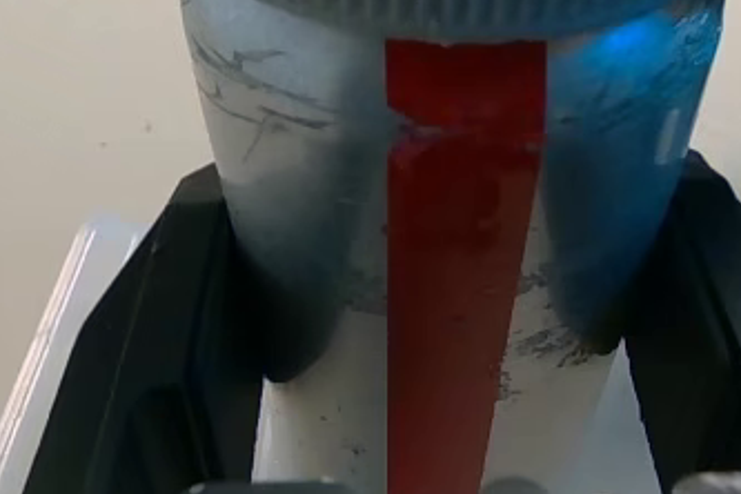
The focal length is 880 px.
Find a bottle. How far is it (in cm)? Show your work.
Pixel: (472, 265)
Opposite edges: (208, 126), (717, 36)
Size in pixels = √((717 − 208)² + (126 − 36)²) = 517 px
True size ≈ 4.8 cm
Distance = focal length × true size ÷ size in pixels = 880 × 4.8 ÷ 517 = 8.2 cm
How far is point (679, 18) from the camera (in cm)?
7.2
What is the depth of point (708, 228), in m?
0.094
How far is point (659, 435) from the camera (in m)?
0.095
